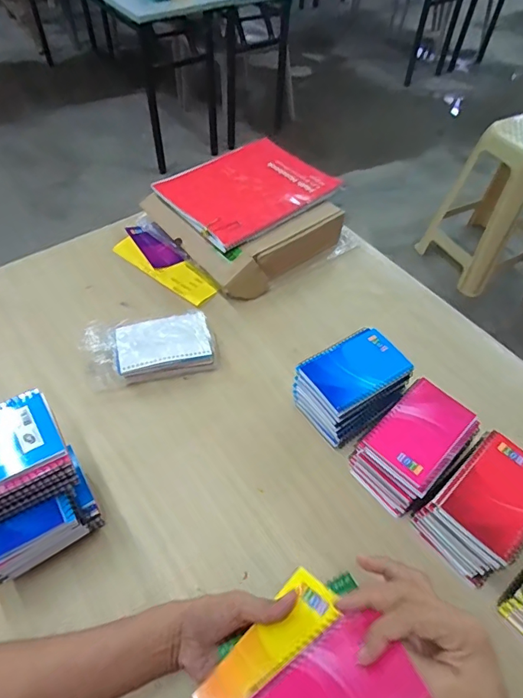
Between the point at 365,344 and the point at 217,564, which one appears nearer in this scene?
the point at 217,564

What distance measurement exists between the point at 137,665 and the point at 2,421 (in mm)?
251

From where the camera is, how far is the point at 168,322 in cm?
71.3

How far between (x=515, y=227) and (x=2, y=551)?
7.546 feet

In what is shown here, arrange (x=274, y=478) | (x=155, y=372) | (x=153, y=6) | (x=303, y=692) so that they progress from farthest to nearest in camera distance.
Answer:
(x=153, y=6), (x=155, y=372), (x=274, y=478), (x=303, y=692)

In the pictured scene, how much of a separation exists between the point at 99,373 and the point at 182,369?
0.389 feet

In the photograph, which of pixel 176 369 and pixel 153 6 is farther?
pixel 153 6

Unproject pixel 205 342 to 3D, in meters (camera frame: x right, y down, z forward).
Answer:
(-0.083, -0.010, 0.704)

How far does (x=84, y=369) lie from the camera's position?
0.71 meters

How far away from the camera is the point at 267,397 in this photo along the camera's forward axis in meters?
0.69

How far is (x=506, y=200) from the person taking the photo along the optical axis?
1.98 metres

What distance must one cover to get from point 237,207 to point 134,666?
68.0 centimetres

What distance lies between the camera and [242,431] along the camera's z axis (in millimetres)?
657

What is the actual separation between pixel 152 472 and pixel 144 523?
6.7cm

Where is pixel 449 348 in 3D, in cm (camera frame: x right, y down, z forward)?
(30.1, -0.1, 75.7)

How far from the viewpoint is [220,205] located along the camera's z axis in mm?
828

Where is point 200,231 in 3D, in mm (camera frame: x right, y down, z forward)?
(-103, -199, 806)

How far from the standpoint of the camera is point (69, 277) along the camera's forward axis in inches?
32.32

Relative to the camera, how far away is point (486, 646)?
29.4 centimetres

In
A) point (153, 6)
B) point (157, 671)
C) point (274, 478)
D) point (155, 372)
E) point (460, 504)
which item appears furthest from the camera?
point (153, 6)

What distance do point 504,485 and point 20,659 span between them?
0.49 meters

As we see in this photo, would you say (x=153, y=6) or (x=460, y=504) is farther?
(x=153, y=6)

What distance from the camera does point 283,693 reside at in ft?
1.11
